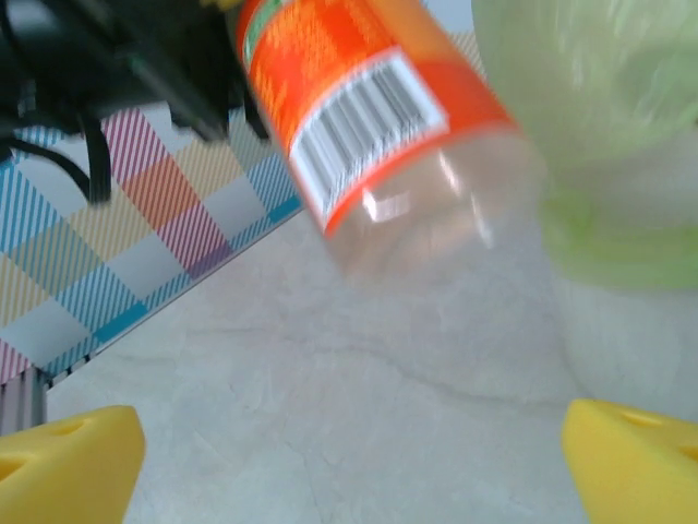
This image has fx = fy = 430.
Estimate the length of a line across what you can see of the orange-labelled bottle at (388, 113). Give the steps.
True span ≈ 4.9 cm
Edges: (289, 162), (474, 71)
Span in the image = √((474 - 289)² + (162 - 71)²) = 206 px
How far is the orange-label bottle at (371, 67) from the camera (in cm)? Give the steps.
True span ≈ 4.8 cm
Edges: (272, 127), (439, 27)
Span in the image = √((439 - 272)² + (127 - 27)²) = 195 px
Depth = focal length · true span / span in the image = 430 · 4.8 / 195 = 10.6 cm
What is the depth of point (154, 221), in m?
0.674
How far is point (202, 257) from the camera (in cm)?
74.1
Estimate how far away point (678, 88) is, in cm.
12.5
